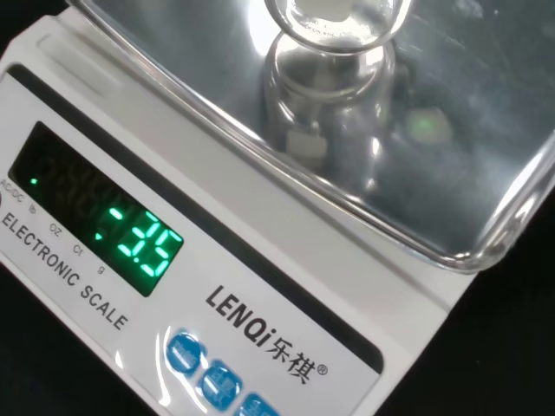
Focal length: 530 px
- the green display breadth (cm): 2.5
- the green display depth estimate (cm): 19.2
